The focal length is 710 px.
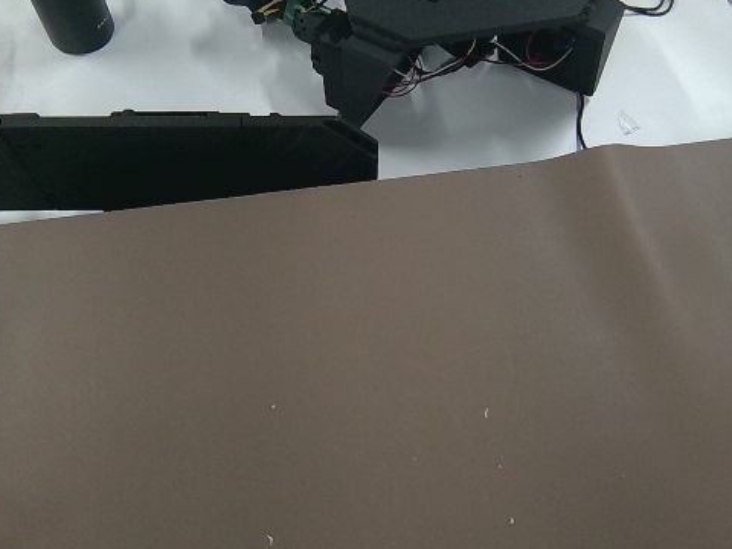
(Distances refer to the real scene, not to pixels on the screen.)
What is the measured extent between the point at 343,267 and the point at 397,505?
0.177 meters

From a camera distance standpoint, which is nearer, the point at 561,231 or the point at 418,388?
the point at 418,388

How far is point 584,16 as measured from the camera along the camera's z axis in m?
0.635

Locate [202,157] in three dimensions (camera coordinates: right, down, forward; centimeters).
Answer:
(-13.2, -9.4, 57.0)

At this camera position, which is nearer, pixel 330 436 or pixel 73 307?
pixel 330 436

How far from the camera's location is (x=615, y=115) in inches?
29.27

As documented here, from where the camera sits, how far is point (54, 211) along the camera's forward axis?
2.107 feet

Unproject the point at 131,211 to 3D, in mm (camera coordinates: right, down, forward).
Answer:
(-184, -50, 558)

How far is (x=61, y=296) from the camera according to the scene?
52.5cm

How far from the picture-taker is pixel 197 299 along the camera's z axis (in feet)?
1.725

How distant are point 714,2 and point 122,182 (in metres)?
0.701

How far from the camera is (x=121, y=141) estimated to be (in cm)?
55.2

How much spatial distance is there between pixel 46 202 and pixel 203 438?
27.9cm

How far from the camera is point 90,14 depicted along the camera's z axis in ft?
2.430

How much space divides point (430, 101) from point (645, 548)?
1.562 feet

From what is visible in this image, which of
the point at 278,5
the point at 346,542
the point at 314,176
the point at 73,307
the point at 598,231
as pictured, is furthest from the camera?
the point at 278,5

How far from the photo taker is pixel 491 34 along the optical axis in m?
0.628

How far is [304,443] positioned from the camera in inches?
18.84

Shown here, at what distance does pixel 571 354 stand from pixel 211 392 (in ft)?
0.841

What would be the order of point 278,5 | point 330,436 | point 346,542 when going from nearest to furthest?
point 346,542 < point 330,436 < point 278,5

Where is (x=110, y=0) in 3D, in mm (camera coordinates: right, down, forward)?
(-291, -313, 807)

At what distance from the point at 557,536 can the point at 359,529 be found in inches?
4.98
